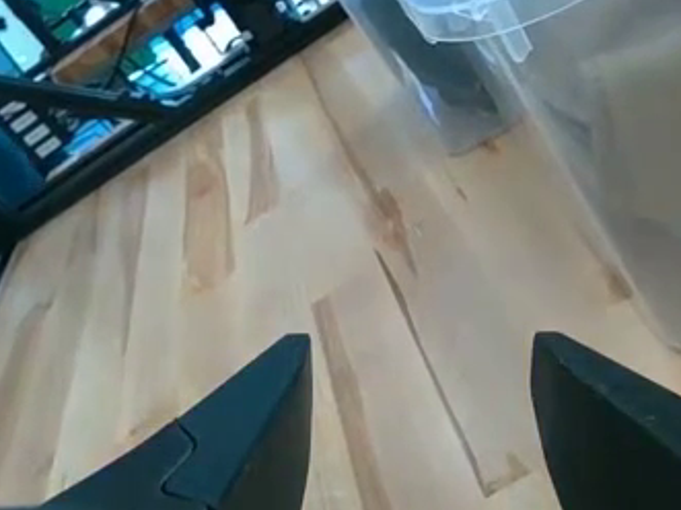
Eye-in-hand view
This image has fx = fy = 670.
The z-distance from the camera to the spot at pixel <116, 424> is 0.383 m.
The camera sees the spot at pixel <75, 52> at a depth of 1.784 m.
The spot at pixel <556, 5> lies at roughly 0.135 m from the camera.
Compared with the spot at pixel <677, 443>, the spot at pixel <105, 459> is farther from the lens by 0.298 m.
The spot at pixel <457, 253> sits 0.326 m from the camera.
